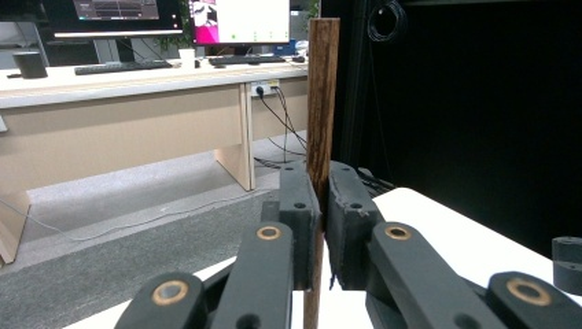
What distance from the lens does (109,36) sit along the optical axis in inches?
60.24

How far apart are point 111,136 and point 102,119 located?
0.275 feet

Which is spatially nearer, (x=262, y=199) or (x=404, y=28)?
(x=404, y=28)

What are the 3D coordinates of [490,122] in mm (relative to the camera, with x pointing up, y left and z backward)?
(155, -730, -1075)

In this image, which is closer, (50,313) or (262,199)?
(50,313)

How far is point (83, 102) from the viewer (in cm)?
121.9

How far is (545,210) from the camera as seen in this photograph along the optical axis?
100.4 cm

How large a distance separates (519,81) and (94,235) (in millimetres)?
1939

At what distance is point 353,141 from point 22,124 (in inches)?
56.87

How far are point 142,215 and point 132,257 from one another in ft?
1.121

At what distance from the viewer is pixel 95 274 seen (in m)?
1.261

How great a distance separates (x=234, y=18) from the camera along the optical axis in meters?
1.771

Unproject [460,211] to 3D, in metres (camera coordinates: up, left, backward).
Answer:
(-0.200, -0.732, -1.272)

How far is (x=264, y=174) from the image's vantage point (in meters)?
2.086

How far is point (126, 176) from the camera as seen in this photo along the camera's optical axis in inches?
81.50

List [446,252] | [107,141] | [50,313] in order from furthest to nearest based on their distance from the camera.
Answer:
[107,141] > [50,313] > [446,252]

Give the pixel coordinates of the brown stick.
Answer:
(321, 103)

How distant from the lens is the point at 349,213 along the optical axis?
0.077 metres
